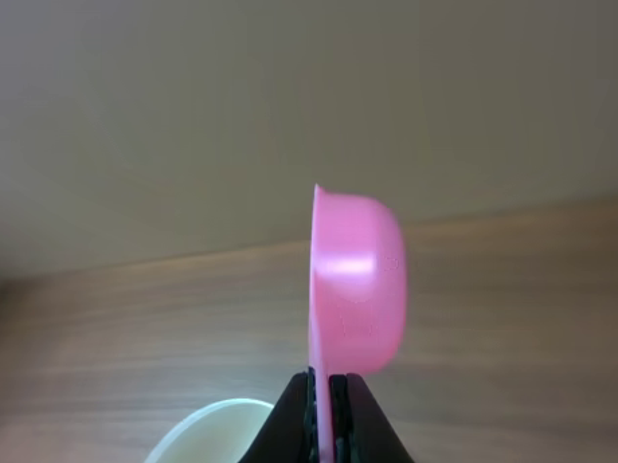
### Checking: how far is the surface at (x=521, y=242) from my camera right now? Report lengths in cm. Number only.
43.5

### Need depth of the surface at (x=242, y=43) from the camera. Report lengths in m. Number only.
0.386

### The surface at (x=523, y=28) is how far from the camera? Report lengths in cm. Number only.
32.5

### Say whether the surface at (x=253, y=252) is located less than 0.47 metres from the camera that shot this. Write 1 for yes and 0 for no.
0

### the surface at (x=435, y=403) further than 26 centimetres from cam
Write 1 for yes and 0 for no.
1

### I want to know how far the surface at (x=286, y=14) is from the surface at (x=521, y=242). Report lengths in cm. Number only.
31.2

